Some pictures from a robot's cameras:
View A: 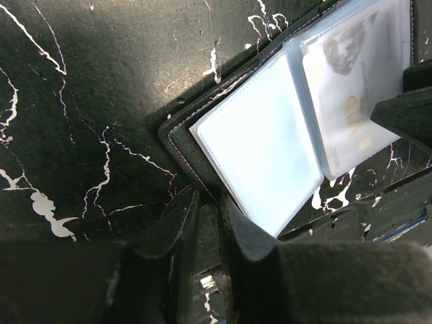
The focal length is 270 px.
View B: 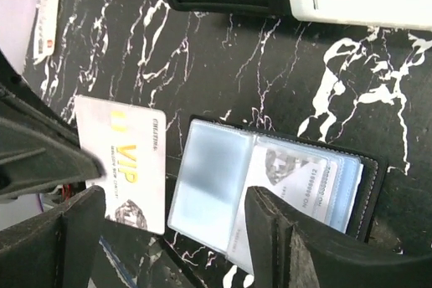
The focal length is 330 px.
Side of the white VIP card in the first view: right.
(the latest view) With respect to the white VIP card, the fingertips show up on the right side of the frame.
